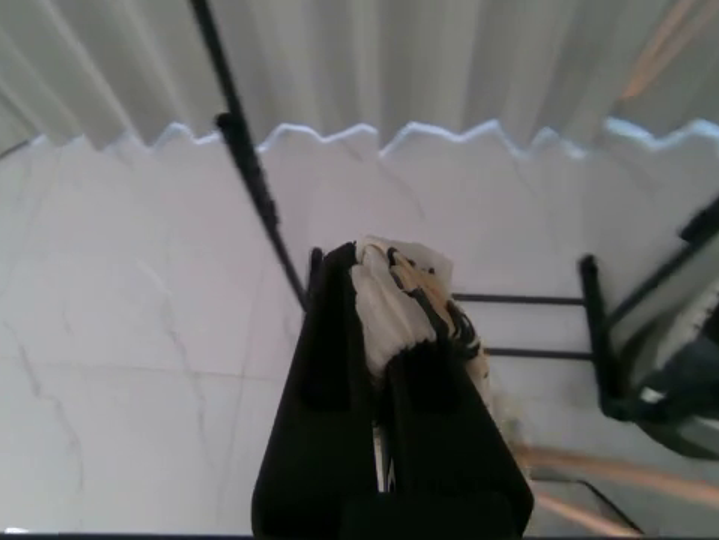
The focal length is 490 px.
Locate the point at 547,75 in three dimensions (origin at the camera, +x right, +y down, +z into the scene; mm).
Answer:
(469, -488, 1263)

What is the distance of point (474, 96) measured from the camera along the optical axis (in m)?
1.390

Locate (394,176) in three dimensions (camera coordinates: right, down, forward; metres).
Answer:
(0.103, -0.282, 1.484)

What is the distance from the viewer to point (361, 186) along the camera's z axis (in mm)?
1473

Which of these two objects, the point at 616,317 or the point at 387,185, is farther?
the point at 387,185

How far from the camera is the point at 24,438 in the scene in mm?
1158

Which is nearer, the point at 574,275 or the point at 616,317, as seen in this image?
the point at 616,317

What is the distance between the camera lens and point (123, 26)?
1234 mm

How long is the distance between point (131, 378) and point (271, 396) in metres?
0.383

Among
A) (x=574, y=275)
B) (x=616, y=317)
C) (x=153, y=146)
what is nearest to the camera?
(x=616, y=317)

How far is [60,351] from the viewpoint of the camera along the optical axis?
49.73 inches

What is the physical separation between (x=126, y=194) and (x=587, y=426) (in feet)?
4.714

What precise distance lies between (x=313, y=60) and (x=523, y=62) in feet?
1.778

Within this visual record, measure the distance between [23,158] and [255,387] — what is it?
1181 millimetres

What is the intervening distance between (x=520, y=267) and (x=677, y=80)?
1.996ft

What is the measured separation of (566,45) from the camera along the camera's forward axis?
1.200 meters

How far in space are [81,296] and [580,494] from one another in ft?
4.454

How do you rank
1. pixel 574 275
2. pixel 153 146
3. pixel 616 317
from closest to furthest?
pixel 616 317
pixel 574 275
pixel 153 146

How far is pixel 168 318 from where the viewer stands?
1.301m

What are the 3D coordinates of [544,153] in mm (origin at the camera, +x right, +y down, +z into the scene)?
(545, -344, 1493)

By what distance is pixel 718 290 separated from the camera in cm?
79.5

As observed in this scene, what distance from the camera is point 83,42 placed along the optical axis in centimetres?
123.6

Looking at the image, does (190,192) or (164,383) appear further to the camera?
(190,192)
